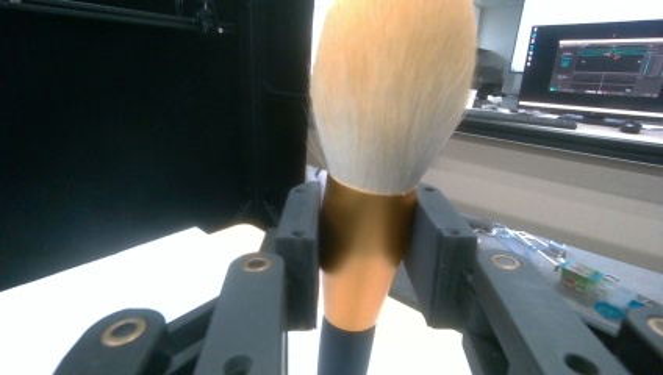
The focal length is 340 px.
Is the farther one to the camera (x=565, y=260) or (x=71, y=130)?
(x=565, y=260)

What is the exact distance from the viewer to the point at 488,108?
1504 mm

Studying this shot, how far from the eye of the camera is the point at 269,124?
53.97 inches

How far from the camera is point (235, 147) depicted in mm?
1465

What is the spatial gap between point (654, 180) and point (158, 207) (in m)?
1.66

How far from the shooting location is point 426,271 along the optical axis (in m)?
0.08

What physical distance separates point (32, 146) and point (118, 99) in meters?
0.27

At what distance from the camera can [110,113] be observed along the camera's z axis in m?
1.09

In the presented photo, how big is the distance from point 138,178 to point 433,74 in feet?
4.42

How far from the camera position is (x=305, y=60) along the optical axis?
1204 mm

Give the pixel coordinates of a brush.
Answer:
[368, 235]

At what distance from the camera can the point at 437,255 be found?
7.8 centimetres

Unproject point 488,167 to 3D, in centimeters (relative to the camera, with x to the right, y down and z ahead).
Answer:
(61.6, -8.1, 131.7)

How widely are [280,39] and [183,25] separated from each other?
33.1 centimetres

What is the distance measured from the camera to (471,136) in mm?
1317

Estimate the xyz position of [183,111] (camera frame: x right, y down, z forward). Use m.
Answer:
(-0.545, -0.288, 1.259)

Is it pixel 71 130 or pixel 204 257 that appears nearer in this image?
pixel 204 257

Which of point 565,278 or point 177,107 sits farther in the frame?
point 565,278
